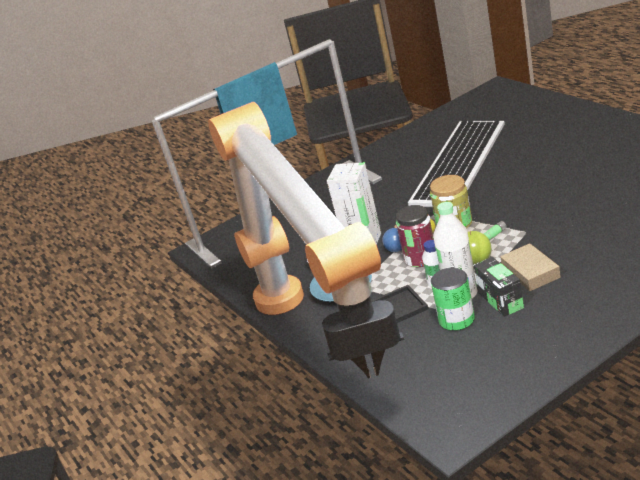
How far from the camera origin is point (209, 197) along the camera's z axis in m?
4.535

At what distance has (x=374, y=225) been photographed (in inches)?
84.97

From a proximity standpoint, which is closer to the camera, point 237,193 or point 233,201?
point 237,193

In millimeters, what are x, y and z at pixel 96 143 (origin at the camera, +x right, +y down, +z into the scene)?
(-1354, -585, 5482)

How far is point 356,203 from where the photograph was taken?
2.085m

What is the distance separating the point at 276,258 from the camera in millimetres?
1979

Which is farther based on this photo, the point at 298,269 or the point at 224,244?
the point at 224,244

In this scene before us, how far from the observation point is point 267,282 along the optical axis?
2001mm

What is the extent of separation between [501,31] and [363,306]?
9.741 feet

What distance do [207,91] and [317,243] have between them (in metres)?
4.226

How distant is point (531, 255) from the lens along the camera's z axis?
1.935 meters

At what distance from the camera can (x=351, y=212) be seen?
6.902ft

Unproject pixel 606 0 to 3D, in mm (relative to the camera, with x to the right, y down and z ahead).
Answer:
(1714, -1433, 5415)

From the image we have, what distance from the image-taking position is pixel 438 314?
1.833m

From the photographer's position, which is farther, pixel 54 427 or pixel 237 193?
pixel 54 427

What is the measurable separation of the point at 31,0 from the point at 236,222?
3318 millimetres

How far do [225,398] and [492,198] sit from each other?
4.604 feet

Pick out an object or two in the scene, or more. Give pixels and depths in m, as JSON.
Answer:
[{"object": "box", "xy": [498, 286], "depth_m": 1.798}, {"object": "keyboard", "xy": [460, 156], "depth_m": 2.404}]
